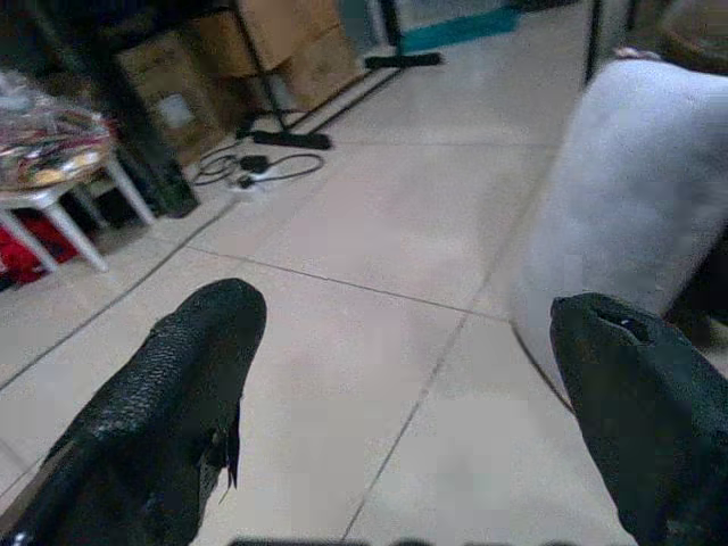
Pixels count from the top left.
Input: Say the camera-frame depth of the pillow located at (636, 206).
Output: 495 millimetres
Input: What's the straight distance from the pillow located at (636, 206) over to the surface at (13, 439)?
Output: 1073 millimetres
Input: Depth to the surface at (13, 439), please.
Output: 848 millimetres
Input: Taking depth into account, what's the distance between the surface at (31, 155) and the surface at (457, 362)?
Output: 1044 millimetres
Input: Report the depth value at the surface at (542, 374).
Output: 678 millimetres
